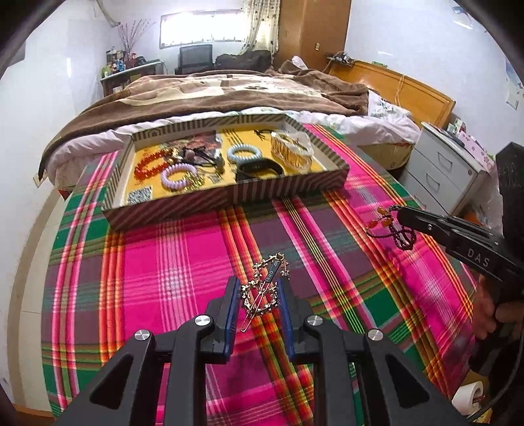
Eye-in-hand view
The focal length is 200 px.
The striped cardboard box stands 0.030 metres high.
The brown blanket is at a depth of 0.683 metres.
